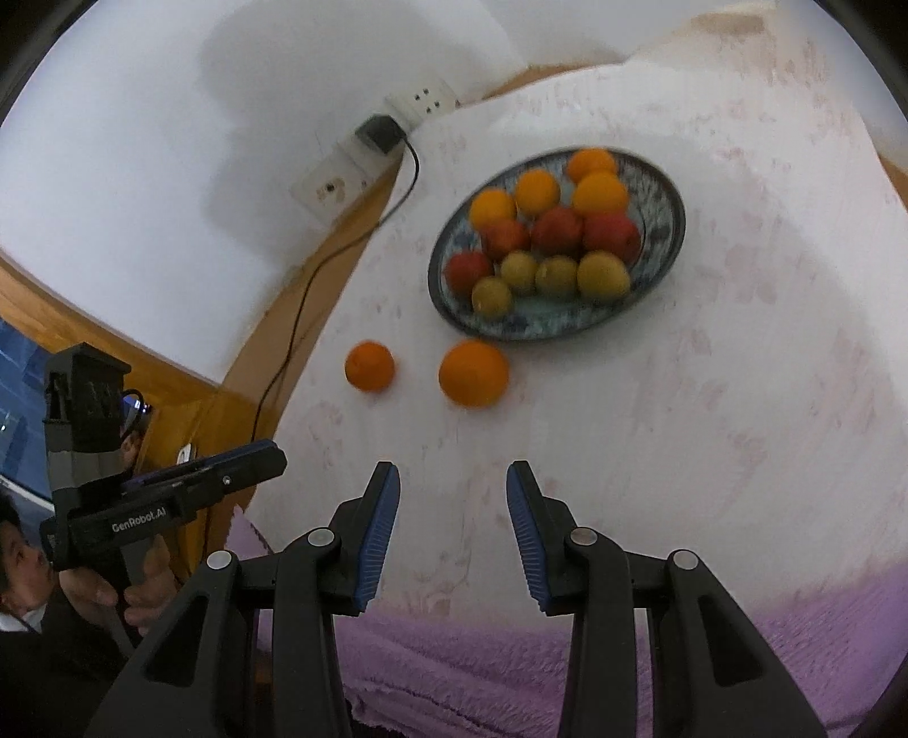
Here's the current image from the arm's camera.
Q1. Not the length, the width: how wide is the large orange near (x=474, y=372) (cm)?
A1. Side to side, the width of the large orange near (x=474, y=372) is about 3.6 cm.

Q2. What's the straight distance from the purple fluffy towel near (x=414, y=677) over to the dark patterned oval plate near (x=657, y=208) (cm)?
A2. Measured in 3D, the distance from the purple fluffy towel near (x=414, y=677) to the dark patterned oval plate near (x=657, y=208) is 28.9 cm.

